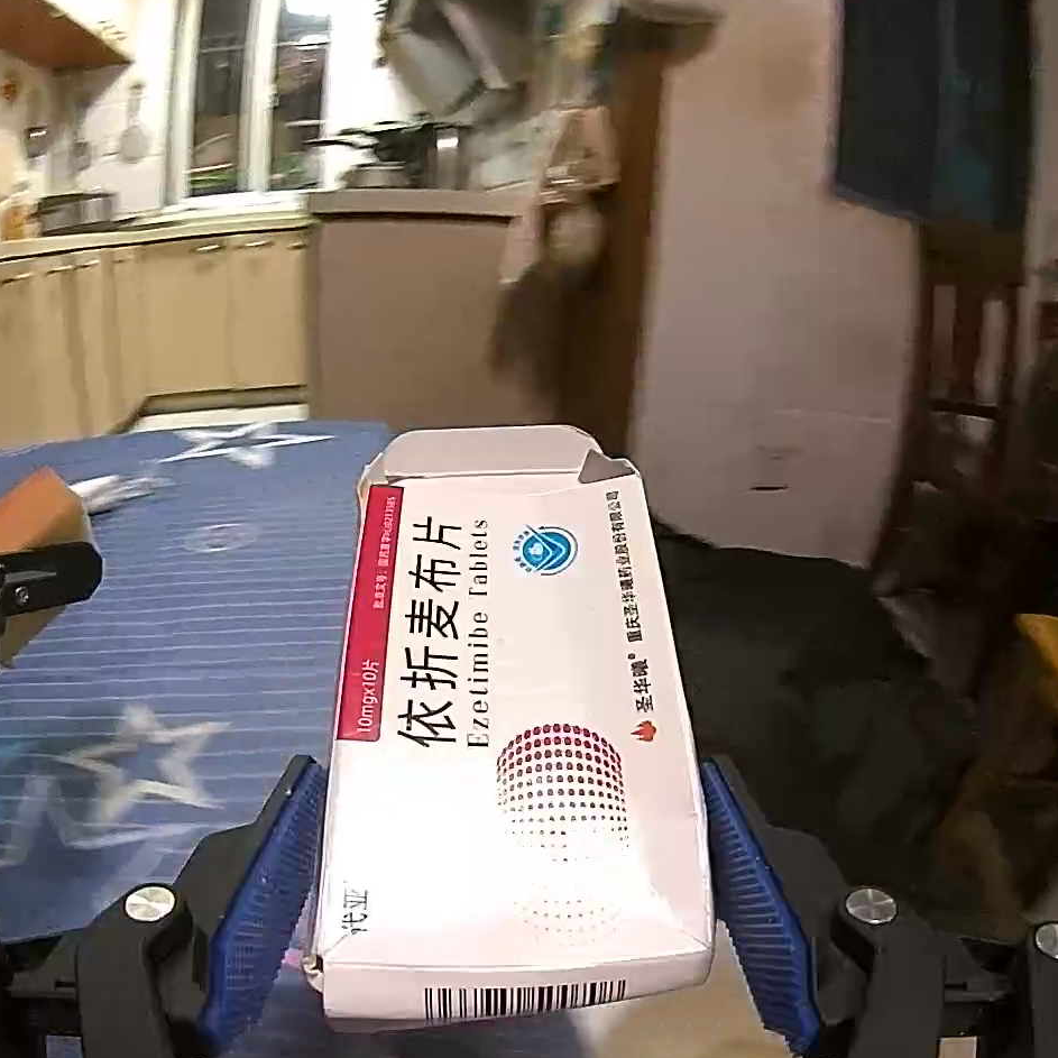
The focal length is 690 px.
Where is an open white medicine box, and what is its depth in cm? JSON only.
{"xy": [514, 721], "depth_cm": 11.9}
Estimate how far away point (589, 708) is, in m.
0.120
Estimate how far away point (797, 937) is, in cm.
7.2
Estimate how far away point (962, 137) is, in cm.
113.8
